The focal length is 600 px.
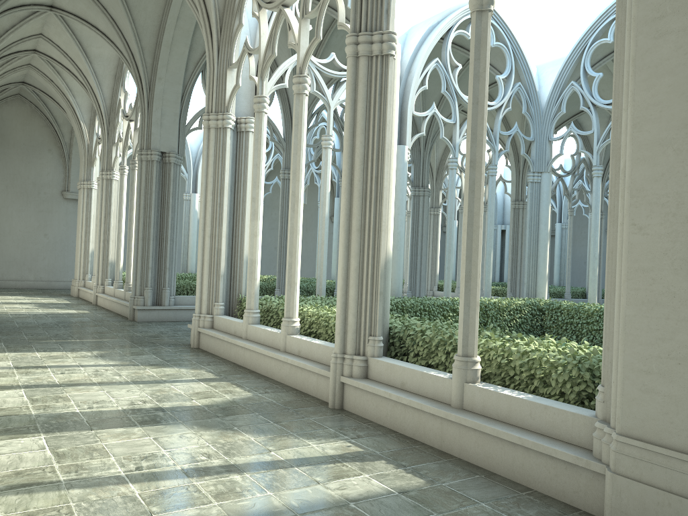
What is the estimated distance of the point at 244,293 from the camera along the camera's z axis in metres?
10.5

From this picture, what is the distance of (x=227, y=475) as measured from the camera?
14.1ft

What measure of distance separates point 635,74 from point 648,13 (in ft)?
1.21

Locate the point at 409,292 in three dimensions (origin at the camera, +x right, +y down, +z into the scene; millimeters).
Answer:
(2063, 1090, 18762)

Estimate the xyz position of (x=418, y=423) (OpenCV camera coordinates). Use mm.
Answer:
(675, 1492, 5369)

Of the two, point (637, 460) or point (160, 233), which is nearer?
point (637, 460)

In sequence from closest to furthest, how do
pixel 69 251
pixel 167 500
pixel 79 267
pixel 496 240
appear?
1. pixel 167 500
2. pixel 79 267
3. pixel 69 251
4. pixel 496 240

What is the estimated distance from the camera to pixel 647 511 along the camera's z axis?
3.44 meters

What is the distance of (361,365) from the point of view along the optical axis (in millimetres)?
6306

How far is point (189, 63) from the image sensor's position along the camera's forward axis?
1438 cm

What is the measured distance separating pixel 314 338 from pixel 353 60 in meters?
3.71

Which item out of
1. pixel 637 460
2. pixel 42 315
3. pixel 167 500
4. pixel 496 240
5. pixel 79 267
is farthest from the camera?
pixel 496 240

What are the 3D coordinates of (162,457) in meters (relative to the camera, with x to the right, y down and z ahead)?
(-1.41, 1.55, 4.63)

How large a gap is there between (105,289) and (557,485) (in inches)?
638

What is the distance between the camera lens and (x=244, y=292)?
10462 millimetres

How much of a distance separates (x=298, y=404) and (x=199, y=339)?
4.29 metres

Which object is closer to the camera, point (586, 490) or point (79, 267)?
point (586, 490)

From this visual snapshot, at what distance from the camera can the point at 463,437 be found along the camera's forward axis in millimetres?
4896

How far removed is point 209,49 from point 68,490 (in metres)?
8.30

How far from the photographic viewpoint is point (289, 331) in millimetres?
7923

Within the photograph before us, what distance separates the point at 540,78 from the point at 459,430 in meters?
13.7

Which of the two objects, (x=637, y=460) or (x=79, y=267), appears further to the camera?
(x=79, y=267)

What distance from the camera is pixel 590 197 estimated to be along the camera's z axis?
78.5 feet
